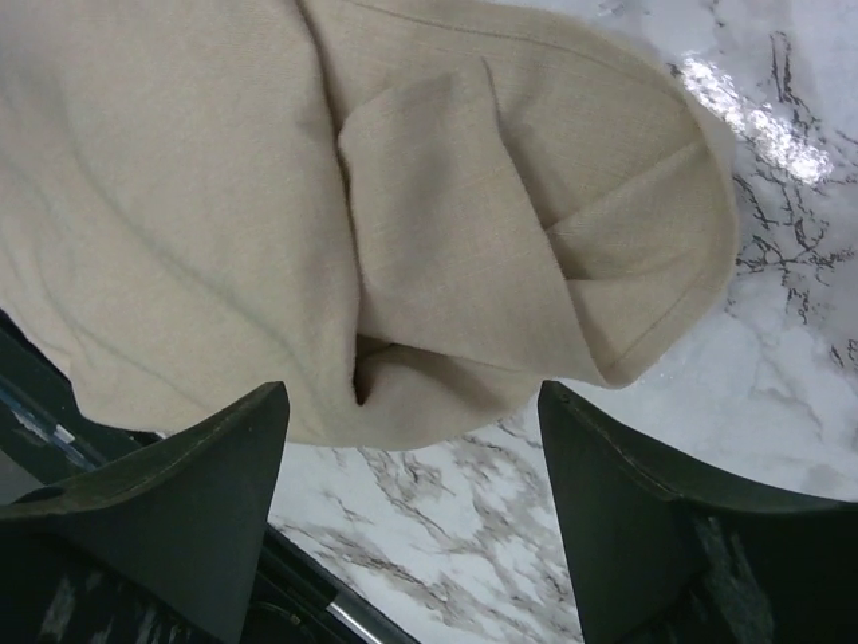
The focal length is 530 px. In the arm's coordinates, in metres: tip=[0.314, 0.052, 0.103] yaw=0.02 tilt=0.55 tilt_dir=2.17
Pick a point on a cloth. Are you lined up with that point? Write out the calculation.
Cloth: pixel (409, 211)
Where the gripper would land: (464, 317)
Offset right in the picture ≈ -0.022 m
Offset up in the picture ≈ 0.038 m
Picture right, in the arm's axes = (cos(yaw), sin(yaw)) = (cos(0.02), sin(0.02)) = (1.000, 0.020)
Picture up, in the arm's axes = (-sin(yaw), cos(yaw)) = (-0.020, 1.000)
Move = offset right * picture right + offset up * picture up = -0.022 * (1.000, 0.020) + 0.038 * (-0.020, 1.000) = (-0.023, 0.038) m
Goal = tip + move = (0.314, 0.052) + (-0.023, 0.038) = (0.291, 0.090) m
Distance to move = sqrt((-0.023)^2 + 0.038^2) = 0.044 m
Lined up (within 0.02 m)? 0.044 >= 0.02, so no
